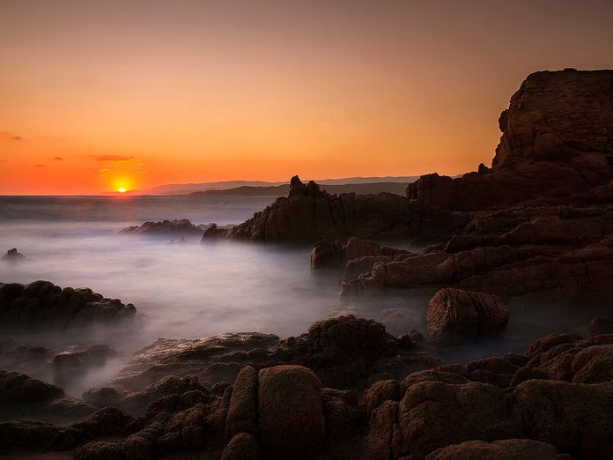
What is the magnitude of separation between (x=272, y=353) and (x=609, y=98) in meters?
34.3

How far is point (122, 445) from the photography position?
4177 mm

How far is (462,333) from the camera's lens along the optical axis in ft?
27.1

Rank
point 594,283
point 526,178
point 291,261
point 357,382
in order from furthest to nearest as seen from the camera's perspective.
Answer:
point 526,178 → point 291,261 → point 594,283 → point 357,382

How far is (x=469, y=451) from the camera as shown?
304 cm

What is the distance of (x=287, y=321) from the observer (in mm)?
11639

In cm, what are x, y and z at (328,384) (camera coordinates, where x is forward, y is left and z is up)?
(655, -35, -251)

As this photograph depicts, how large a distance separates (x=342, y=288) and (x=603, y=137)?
26.1 meters

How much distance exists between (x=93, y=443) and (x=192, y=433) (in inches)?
41.6

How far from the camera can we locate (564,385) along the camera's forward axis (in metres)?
3.65

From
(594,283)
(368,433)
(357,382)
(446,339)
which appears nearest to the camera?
(368,433)

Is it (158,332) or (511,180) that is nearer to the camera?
(158,332)

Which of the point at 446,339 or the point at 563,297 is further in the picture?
the point at 563,297

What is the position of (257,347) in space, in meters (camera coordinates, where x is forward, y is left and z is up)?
(8.33, 1.01, -2.42)

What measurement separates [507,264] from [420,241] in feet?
40.4

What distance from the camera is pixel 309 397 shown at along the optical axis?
4203mm

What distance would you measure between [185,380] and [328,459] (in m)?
3.09

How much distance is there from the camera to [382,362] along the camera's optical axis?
7.08 meters

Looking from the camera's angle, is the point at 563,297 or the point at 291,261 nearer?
the point at 563,297

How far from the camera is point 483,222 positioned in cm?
1706

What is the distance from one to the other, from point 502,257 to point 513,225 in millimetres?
6208

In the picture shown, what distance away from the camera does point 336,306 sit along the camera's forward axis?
12.1m

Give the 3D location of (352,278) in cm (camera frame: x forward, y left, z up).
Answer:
(1338, -153, -159)
